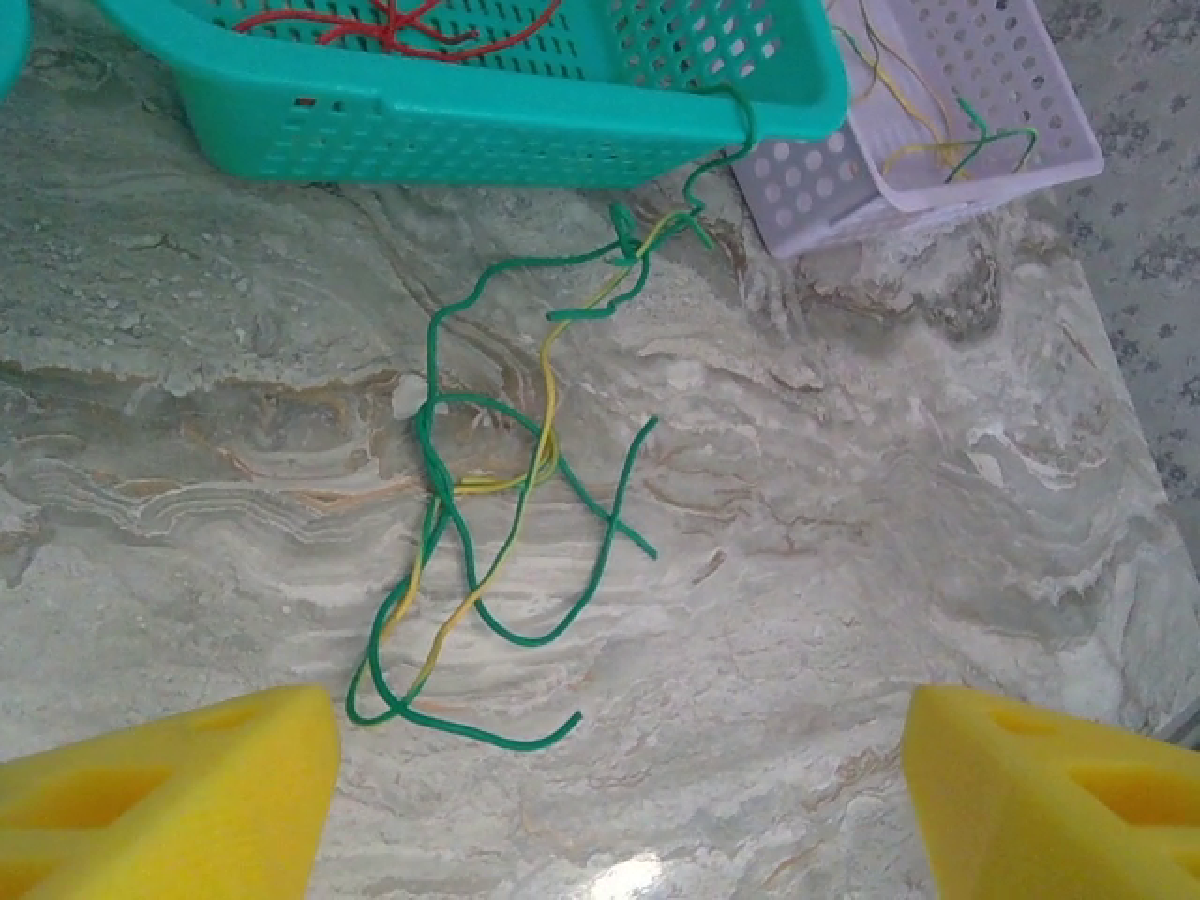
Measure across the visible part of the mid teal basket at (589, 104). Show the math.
Actual size ≈ 23.8 cm
Opposite edges: (182, 93), (846, 93)
Size in pixels = 846 - 182 = 664 px
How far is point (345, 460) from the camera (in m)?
0.26
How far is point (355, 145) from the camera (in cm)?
24.0
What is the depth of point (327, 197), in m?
0.28
